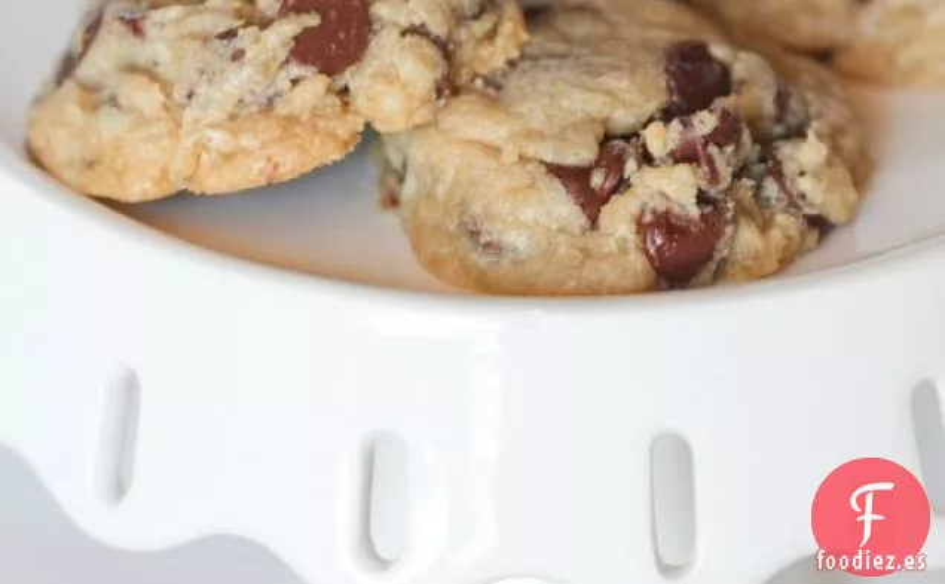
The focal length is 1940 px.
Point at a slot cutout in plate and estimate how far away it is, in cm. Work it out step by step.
Position in the image: (673, 504)
Endpoints: (670, 434), (676, 575)
Apparent size = √((676 − 670)² + (575 − 434)²) = 141 px
Real size ≈ 1.8 cm
Depth = focal length × real size / apparent size = 1940 × 1.8 / 141 = 24.8 cm
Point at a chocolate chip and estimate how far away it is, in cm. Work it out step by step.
Position in the image: (682, 241)
Endpoints: (647, 257), (730, 220)
Apparent size = √((730 − 647)² + (257 − 220)²) = 91 px
Real size ≈ 1.2 cm
Depth = focal length × real size / apparent size = 1940 × 1.2 / 91 = 25.6 cm
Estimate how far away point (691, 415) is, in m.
0.239
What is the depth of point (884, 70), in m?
0.317
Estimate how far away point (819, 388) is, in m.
0.241
